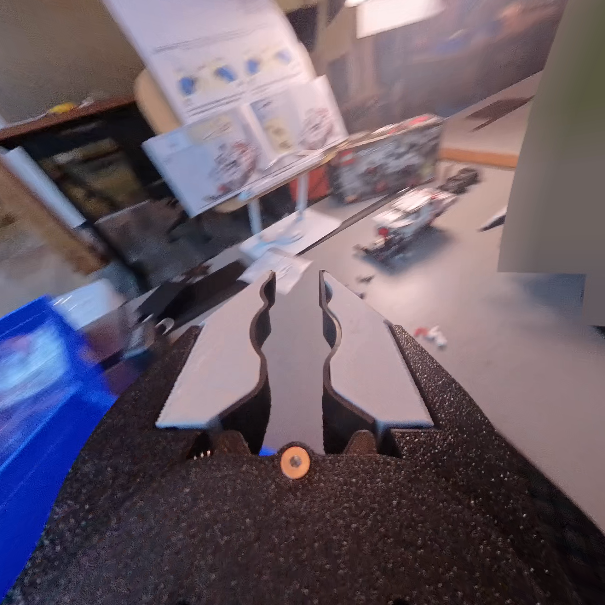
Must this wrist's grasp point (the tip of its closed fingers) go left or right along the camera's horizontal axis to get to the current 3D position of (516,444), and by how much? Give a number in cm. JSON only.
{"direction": "right", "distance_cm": 22.5}

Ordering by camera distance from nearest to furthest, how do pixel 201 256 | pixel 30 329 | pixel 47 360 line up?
pixel 47 360, pixel 30 329, pixel 201 256

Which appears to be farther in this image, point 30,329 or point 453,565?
point 30,329

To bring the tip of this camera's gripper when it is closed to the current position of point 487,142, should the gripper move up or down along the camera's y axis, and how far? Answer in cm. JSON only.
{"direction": "up", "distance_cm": 44.1}

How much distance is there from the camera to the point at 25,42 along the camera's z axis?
221.7 cm

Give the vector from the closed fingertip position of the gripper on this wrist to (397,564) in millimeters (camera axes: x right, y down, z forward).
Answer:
(15, 56, -113)

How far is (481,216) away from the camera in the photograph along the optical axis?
21.52 inches

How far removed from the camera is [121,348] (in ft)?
1.600

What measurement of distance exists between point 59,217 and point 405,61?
97.07 inches

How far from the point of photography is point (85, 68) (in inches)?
97.11

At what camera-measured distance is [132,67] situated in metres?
2.623

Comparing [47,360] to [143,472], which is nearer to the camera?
[143,472]

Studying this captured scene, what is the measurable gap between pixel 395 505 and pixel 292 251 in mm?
569

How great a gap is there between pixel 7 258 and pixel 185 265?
2.508 meters

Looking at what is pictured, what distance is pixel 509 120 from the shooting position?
0.804 metres

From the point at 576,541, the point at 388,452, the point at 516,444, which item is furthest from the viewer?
the point at 516,444

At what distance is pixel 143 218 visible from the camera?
9.573 ft

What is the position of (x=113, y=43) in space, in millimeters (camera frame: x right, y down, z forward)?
(-1848, -2536, 2487)

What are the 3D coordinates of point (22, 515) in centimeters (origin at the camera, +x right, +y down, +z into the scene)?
(-29.4, 22.4, 26.6)

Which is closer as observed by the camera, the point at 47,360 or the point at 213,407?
the point at 213,407

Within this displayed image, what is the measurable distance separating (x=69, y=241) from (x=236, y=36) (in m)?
2.322

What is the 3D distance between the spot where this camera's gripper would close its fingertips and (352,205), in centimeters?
61.6

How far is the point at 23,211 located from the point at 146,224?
3.475ft

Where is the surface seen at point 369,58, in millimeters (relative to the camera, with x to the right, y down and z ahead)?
(171, -622, 647)

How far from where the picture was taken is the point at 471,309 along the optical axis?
392mm

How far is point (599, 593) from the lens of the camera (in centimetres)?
18.3

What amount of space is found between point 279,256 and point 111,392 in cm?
39.8
